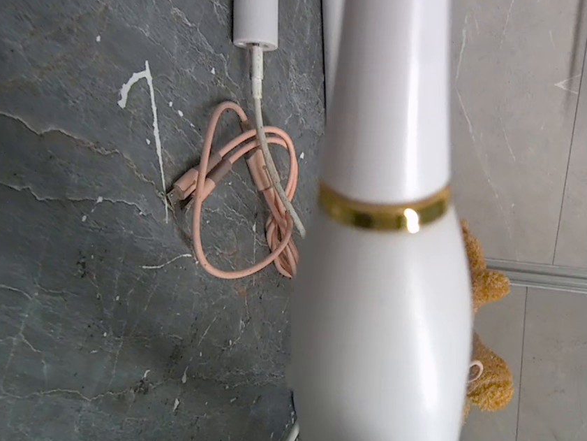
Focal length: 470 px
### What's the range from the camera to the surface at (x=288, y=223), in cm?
31.5 cm

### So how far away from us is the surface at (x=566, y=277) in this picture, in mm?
865 mm

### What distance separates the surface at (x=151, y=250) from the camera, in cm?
23.7 cm

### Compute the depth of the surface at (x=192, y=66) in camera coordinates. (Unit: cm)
25.3 cm

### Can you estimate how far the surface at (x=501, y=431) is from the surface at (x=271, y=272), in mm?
675 mm

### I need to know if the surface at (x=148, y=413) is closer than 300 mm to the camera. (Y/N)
Y

